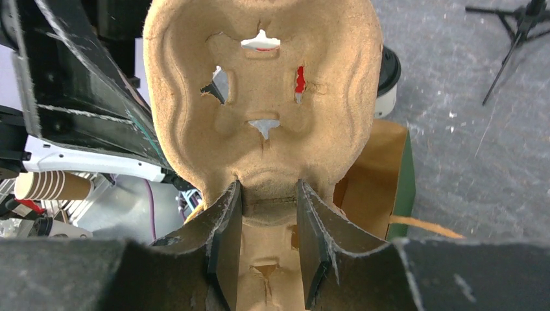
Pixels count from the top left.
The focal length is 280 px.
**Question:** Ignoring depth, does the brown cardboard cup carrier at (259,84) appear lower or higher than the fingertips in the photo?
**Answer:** Higher

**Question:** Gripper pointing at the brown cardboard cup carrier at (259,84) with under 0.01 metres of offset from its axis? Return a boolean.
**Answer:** False

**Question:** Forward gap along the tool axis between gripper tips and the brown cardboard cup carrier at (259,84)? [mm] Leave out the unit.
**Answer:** 54

